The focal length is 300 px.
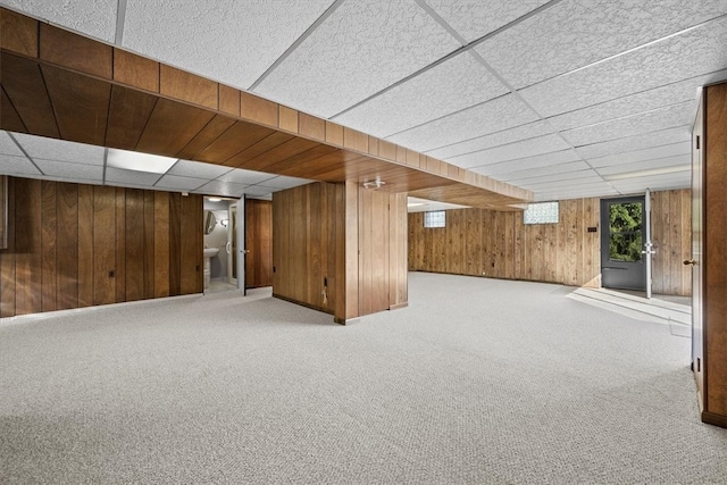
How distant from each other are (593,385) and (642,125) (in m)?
2.19

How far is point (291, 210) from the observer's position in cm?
540

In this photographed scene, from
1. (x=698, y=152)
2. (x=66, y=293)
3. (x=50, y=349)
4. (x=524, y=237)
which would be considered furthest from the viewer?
(x=524, y=237)

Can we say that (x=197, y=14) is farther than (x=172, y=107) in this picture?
No

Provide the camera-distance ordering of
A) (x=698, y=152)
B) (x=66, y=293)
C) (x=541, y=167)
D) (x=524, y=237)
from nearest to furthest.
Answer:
1. (x=698, y=152)
2. (x=541, y=167)
3. (x=66, y=293)
4. (x=524, y=237)

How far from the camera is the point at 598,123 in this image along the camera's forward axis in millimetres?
2529

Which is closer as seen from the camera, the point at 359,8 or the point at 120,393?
the point at 359,8

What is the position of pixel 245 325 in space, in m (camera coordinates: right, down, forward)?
(-1.52, 1.07, 3.89)

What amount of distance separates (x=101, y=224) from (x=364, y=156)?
501 centimetres

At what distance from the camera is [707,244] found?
6.13ft

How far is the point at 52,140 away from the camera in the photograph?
2.78 m

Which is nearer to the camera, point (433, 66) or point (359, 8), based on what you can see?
point (359, 8)

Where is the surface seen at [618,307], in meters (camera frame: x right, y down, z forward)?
(4.16, 1.06, 4.91)

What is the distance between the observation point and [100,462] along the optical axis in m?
1.50

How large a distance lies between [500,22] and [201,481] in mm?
2464

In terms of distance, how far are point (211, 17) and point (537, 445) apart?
2.59 m

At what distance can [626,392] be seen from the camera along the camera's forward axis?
2.17m

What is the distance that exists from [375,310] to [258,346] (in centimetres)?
188

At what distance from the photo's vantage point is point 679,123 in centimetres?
251

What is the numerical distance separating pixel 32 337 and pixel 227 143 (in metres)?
3.42

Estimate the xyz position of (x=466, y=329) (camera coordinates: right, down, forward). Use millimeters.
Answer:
(1263, 1075, 3695)

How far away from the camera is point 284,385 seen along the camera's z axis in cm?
229

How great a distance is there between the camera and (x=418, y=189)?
15.4 ft
